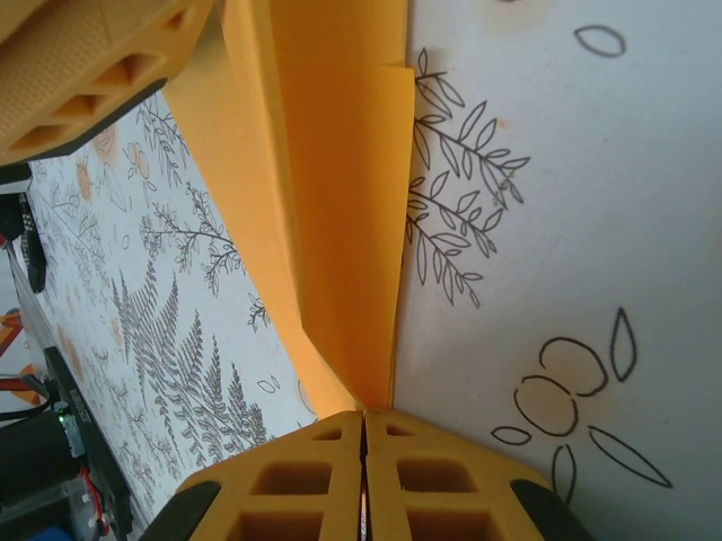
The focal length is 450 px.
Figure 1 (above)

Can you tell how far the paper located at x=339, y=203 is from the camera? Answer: around 81 mm
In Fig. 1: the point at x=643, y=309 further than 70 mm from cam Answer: nope
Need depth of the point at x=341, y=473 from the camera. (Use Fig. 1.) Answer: around 66 mm
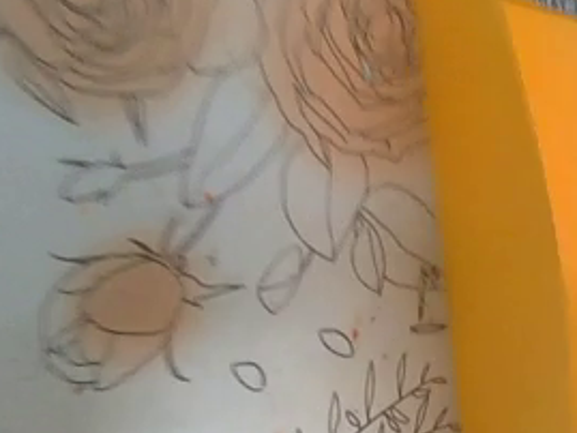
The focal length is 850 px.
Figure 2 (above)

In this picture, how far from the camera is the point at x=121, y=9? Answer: around 105 mm
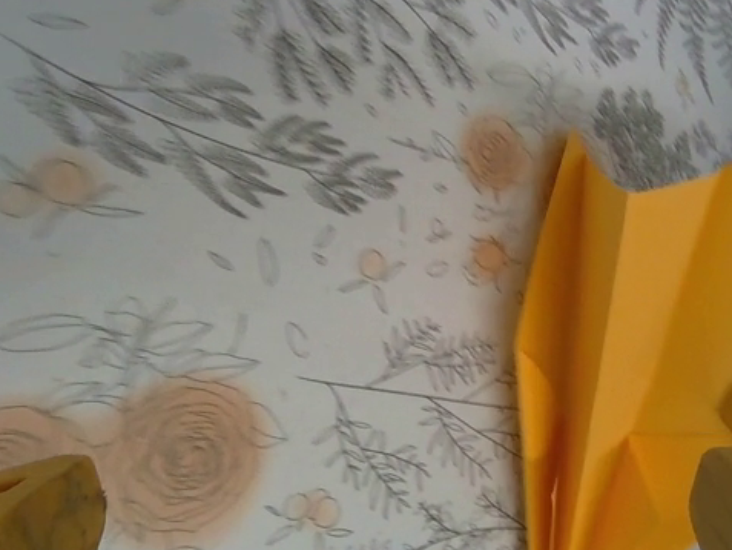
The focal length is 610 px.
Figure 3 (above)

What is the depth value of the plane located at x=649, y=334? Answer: around 204 mm
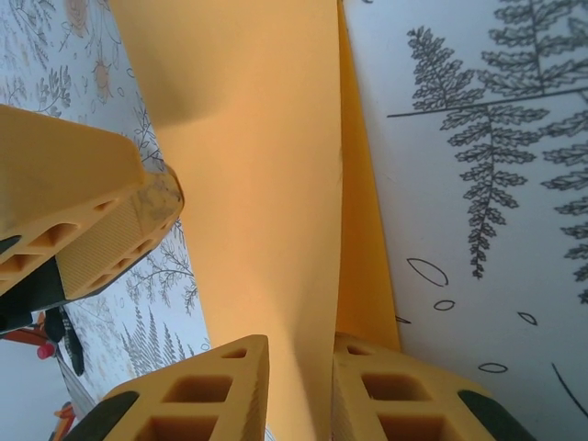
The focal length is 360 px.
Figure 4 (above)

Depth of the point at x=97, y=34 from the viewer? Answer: around 163 mm
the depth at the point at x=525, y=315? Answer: around 68 mm
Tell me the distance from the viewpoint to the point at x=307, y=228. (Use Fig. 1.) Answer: around 83 mm
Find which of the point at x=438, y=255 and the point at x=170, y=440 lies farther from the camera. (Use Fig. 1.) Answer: the point at x=170, y=440
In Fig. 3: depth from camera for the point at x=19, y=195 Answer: around 143 mm
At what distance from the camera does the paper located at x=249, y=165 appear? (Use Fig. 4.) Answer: around 112 mm
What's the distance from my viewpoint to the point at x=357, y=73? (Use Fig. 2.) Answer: around 126 mm
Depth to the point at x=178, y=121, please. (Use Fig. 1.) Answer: around 118 mm
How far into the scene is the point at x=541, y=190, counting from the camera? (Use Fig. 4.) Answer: around 61 mm
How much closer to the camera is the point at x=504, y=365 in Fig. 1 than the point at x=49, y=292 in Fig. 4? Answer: 75 mm
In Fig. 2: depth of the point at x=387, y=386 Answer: around 135 mm
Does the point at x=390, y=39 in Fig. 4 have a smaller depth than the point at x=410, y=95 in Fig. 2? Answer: yep
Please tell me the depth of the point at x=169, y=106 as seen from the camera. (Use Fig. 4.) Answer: around 135 mm
